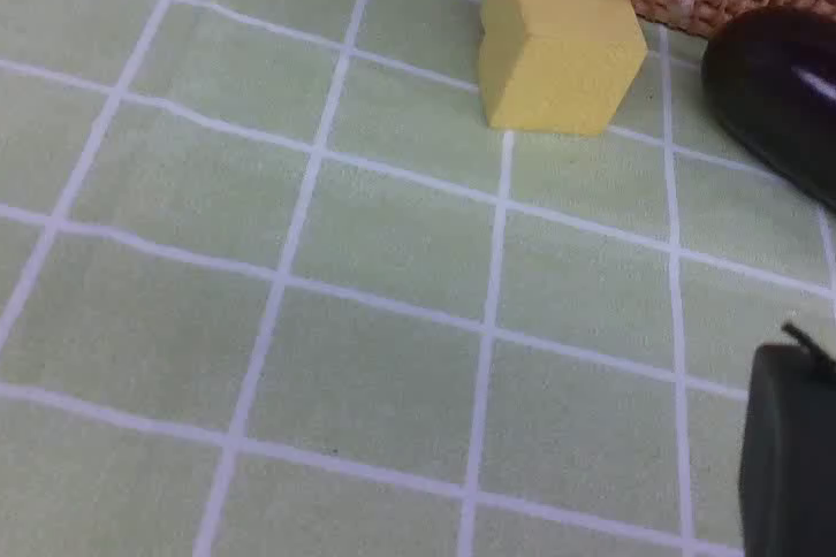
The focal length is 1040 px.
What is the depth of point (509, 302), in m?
0.250
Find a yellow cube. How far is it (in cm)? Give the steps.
Location: (564, 48)
Edges: (484, 37), (646, 48)
Span in pixels = √((646 − 484)² + (48 − 37)²) = 162 px
True span ≈ 4.5 cm
Depth = focal length × true span / span in pixels = 1040 × 4.5 / 162 = 28.9 cm
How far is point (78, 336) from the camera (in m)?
0.204
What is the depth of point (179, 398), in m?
0.203
